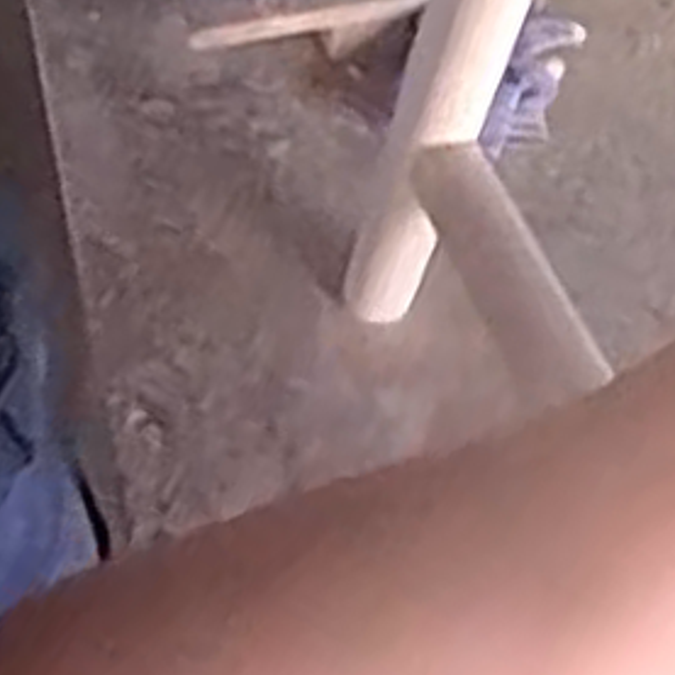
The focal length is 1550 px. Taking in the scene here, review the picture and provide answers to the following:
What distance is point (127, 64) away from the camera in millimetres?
948

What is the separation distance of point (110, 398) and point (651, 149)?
13.81 inches

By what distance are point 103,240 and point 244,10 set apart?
16.5 cm

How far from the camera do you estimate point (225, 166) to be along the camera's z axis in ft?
2.970

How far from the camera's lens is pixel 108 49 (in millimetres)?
954

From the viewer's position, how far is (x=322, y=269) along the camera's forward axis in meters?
0.850

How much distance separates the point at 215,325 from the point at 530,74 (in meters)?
0.257

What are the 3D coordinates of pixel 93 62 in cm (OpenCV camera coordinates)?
(-14.9, -16.8, 94.9)

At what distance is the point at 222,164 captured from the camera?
0.907m

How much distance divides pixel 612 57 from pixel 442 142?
1.075ft

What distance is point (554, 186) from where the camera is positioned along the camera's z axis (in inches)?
35.13

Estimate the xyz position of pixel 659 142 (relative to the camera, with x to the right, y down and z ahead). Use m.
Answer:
(0.193, -0.117, 0.918)

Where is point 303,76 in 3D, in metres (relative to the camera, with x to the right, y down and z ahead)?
(-0.021, -0.160, 0.949)

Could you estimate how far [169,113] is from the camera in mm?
930

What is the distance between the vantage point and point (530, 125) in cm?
92.1

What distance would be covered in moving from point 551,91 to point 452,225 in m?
0.274

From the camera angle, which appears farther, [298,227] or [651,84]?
[651,84]

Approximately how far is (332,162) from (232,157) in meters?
0.059

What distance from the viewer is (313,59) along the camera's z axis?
3.130 ft
